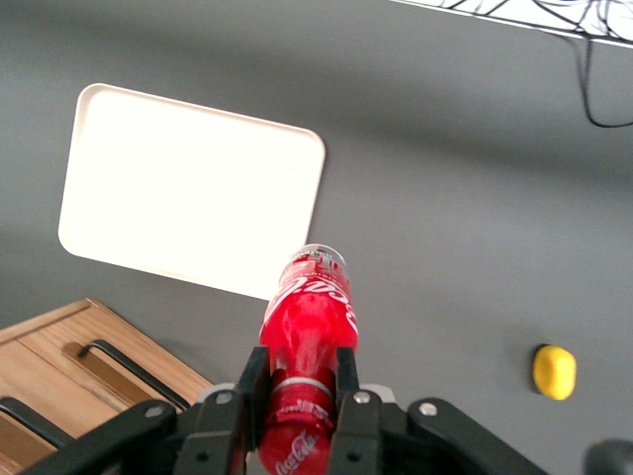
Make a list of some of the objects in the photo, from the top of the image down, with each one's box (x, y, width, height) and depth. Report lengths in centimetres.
1. white rectangular tray: [58, 84, 267, 216]; 58.3 cm
2. wooden drawer box: [0, 299, 211, 175]; 42.2 cm
3. yellow object: [533, 345, 44, 56]; 56.5 cm

